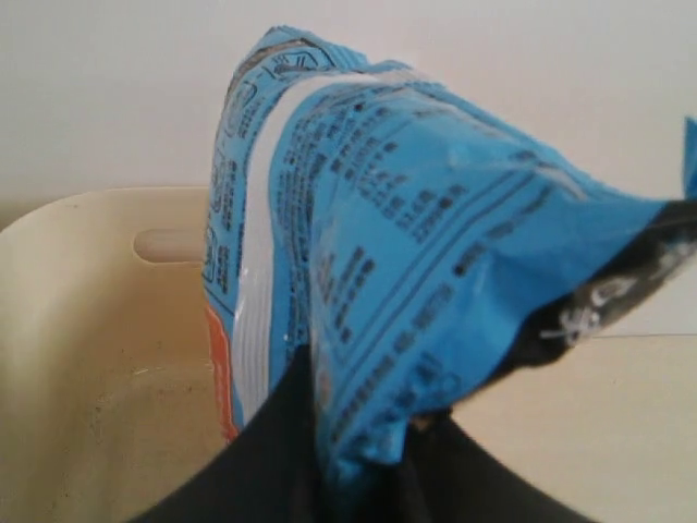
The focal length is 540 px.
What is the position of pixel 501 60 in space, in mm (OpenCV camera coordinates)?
(70, -81, 244)

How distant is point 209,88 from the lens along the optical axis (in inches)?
9.62

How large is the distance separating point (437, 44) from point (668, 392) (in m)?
0.309

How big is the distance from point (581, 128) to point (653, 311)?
194mm

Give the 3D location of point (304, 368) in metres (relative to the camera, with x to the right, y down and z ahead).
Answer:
(-0.008, 0.024, 0.100)

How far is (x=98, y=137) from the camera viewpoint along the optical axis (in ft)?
0.847

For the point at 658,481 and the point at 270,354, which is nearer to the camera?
the point at 270,354

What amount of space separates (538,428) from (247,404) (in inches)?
11.47

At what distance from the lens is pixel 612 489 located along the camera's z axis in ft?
1.079

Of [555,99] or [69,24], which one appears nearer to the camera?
[69,24]

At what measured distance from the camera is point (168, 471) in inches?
12.13

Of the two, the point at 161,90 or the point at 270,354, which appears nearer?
the point at 270,354

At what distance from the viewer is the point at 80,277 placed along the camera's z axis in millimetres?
279

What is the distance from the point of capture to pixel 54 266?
0.861ft

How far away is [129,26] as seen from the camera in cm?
22.2

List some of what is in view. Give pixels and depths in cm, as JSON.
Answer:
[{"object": "blue bag", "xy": [414, 251], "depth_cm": 7.2}]

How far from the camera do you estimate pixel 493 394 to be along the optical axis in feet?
1.220

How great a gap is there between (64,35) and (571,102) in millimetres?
229
